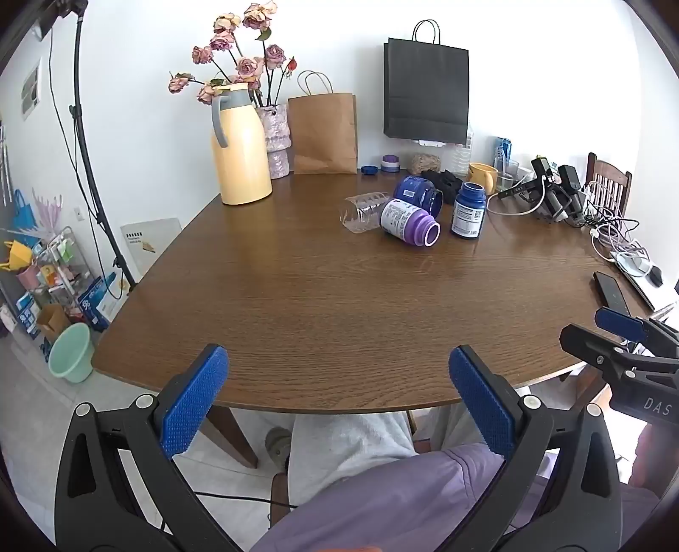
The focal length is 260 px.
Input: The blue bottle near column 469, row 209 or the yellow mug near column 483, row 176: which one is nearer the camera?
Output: It's the blue bottle.
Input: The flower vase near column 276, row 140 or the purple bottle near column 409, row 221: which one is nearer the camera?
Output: It's the purple bottle.
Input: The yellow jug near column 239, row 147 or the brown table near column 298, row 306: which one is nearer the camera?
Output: It's the brown table.
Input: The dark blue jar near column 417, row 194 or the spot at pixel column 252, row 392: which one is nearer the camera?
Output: It's the spot at pixel column 252, row 392.
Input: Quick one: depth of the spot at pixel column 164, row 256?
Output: The camera is 43.6 centimetres from the spot at pixel column 164, row 256.
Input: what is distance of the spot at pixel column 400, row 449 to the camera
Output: 27.0 centimetres from the camera.
